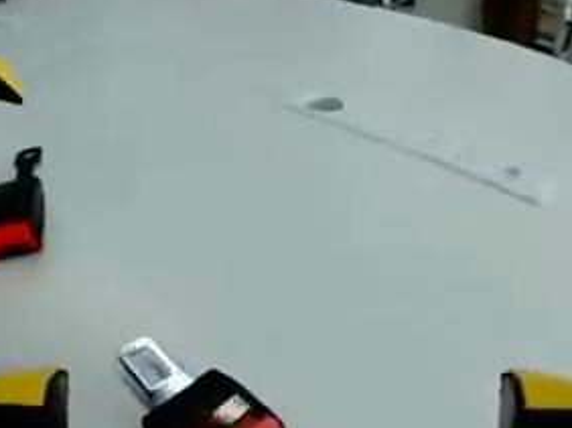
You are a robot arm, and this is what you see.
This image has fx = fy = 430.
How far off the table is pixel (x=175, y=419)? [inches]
It's 0.9 inches up.

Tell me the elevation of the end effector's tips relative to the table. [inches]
I'd estimate 2.8 inches.

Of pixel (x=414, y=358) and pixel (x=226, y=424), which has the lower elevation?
Pixel (x=414, y=358) is lower.

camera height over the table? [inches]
The camera is at 7.7 inches.

